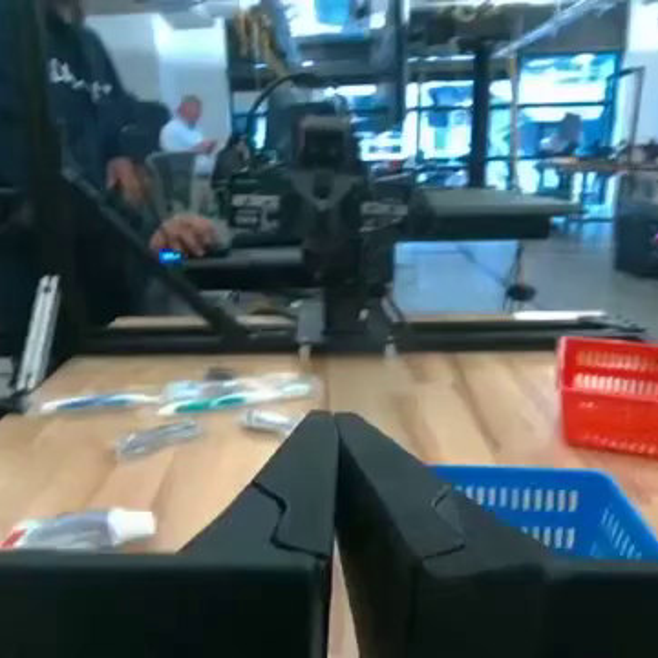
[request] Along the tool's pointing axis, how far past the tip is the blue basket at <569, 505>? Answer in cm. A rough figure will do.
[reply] 21cm
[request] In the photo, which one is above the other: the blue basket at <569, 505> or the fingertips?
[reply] the fingertips
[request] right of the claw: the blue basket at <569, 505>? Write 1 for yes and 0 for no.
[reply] 1
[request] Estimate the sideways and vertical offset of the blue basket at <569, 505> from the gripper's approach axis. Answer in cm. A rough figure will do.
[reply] right: 17cm, down: 17cm
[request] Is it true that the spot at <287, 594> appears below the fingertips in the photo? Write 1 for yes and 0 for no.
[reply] 1
